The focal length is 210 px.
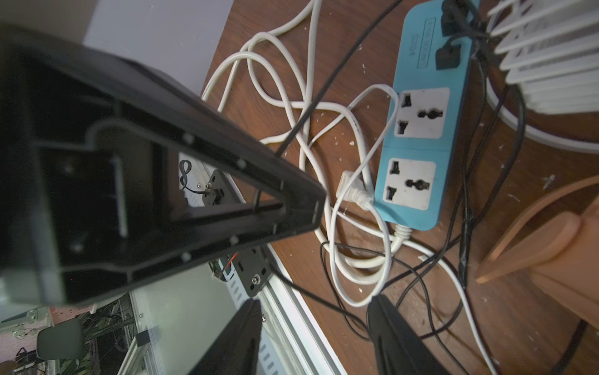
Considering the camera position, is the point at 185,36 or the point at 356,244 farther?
the point at 185,36

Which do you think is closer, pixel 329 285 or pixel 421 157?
pixel 421 157

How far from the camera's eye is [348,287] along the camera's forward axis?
0.219 m

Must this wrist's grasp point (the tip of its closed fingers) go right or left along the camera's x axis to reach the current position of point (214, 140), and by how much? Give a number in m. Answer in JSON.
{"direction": "left", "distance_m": 0.031}

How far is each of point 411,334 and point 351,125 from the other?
0.603 ft

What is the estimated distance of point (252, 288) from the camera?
0.992ft

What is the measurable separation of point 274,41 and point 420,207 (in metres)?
0.250

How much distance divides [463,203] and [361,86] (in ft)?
0.440

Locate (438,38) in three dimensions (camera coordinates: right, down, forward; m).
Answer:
(0.098, -0.101, 0.152)

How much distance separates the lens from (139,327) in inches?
23.57

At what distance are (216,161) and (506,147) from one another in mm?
190

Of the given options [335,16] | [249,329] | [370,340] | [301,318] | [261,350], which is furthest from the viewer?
[261,350]

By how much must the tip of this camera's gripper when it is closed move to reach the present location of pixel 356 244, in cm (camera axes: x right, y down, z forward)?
(4.9, 0.2, 12.0)

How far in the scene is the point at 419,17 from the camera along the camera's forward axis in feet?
0.525

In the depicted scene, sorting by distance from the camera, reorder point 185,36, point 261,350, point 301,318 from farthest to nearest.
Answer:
point 185,36
point 261,350
point 301,318

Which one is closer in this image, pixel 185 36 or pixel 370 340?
pixel 370 340

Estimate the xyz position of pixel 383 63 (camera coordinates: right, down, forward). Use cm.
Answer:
(7.6, -11.0, 19.8)

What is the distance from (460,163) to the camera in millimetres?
163

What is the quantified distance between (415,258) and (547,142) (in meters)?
0.113

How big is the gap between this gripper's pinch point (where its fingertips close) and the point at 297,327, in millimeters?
200

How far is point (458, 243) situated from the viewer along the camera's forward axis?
164mm

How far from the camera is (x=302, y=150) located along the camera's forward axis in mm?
246

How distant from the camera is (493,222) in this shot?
0.151 metres

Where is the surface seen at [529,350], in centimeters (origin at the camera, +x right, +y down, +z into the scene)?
(15.2, 10.1, 14.0)

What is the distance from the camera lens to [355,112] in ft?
0.707

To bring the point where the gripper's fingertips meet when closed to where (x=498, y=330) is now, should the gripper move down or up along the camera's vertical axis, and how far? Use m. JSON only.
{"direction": "down", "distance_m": 0.043}

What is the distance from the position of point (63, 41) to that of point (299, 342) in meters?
0.301
